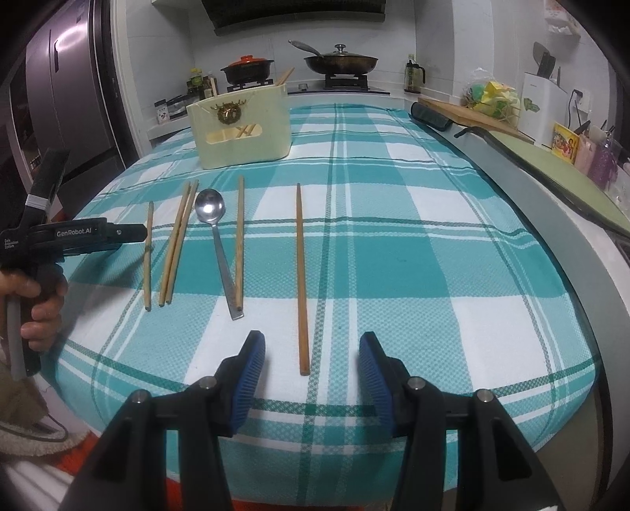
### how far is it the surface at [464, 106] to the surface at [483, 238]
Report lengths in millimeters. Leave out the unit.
831

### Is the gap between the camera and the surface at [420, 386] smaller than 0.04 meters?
No

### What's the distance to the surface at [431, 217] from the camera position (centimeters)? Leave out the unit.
22.5

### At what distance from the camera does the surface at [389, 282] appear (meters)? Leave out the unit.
0.172

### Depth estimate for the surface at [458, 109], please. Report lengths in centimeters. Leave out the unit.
41.5

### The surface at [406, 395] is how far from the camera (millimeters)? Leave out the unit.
73

